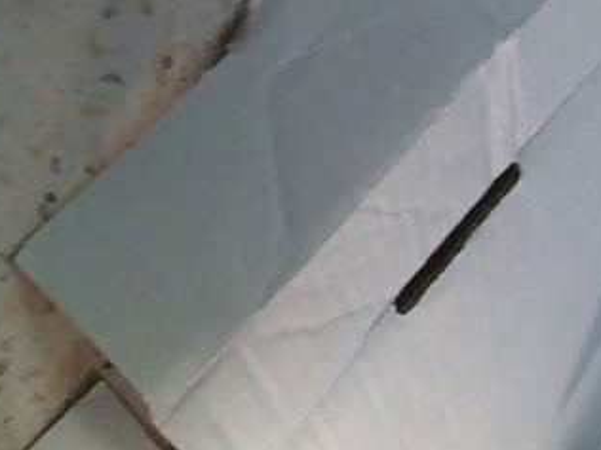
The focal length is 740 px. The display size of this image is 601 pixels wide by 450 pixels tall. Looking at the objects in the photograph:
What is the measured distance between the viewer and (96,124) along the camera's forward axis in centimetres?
9.2

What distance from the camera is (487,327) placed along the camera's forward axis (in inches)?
6.58

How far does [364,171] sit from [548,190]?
2.69 inches

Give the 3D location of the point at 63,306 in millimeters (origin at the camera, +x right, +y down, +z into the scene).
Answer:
(-30, 10, 90)

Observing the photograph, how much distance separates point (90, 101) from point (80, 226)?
16mm

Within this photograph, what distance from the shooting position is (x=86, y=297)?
0.301 ft

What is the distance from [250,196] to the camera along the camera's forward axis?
4.12 inches

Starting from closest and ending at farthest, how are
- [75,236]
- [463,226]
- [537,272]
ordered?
1. [75,236]
2. [463,226]
3. [537,272]

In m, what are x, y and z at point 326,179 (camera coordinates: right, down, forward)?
(0.003, -0.007, 0.110)

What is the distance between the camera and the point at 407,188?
0.120 metres

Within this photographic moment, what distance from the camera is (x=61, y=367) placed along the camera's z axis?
3.84 inches

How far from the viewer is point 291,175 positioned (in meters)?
0.108

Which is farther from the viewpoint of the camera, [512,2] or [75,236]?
[512,2]

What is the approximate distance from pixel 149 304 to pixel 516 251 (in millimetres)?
95

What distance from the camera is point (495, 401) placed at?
188 mm

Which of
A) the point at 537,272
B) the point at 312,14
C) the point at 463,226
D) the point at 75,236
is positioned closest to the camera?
the point at 75,236

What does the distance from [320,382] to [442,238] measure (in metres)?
0.035

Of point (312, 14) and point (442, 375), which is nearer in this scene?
point (312, 14)

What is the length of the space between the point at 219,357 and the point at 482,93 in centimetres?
6.3

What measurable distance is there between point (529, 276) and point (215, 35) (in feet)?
0.335

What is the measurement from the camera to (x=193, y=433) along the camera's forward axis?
0.334 feet

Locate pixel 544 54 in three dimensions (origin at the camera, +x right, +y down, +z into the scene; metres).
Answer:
(0.044, -0.031, 0.140)

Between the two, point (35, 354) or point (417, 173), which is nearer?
point (35, 354)
